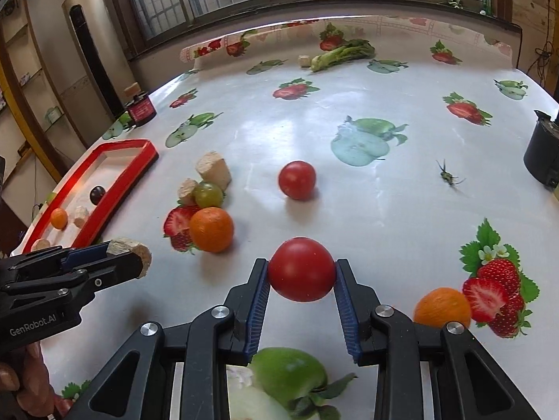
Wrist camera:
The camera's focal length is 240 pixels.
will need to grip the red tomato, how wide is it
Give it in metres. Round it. 0.03 m
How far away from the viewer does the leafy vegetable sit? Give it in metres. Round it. 0.41 m
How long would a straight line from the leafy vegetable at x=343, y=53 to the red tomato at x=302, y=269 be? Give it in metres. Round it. 0.45 m
